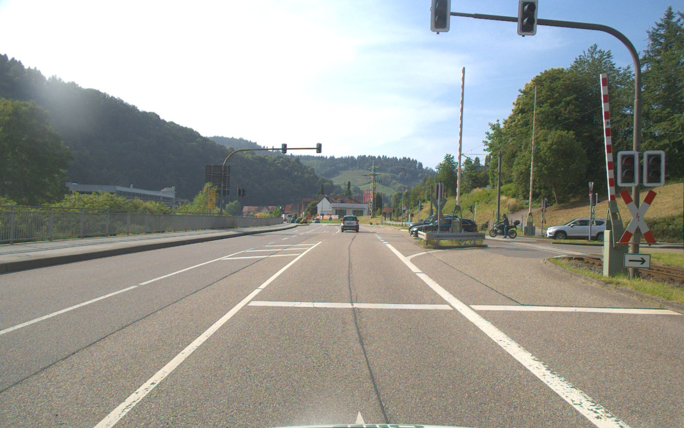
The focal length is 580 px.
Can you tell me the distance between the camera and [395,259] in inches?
787

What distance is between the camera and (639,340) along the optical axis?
282 inches

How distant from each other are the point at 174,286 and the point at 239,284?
4.36 feet

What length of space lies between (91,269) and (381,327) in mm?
9743

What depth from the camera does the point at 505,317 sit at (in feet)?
28.2

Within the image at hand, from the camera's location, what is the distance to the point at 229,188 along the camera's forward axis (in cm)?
4909

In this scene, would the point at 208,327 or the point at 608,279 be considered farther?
the point at 608,279

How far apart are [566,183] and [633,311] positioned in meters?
62.9

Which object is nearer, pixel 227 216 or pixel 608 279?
pixel 608 279

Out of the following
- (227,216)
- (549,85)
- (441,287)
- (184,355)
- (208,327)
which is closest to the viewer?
(184,355)

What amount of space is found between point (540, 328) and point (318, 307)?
3427 millimetres

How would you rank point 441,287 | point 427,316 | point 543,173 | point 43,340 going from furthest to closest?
1. point 543,173
2. point 441,287
3. point 427,316
4. point 43,340

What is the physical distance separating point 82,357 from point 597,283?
1140 centimetres

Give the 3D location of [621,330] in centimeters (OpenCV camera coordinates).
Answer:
(372, 155, 783)

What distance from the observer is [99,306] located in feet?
29.8

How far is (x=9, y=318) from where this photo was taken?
801cm

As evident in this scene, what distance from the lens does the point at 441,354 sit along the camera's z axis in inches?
245

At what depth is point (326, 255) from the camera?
21217 mm

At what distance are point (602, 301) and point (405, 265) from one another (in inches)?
300

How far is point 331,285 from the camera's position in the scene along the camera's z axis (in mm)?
12350

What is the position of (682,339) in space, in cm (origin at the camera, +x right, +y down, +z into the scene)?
(422, 154, 724)

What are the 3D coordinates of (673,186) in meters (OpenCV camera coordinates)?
(31.78, -2.25, 56.07)

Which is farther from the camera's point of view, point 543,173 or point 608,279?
point 543,173
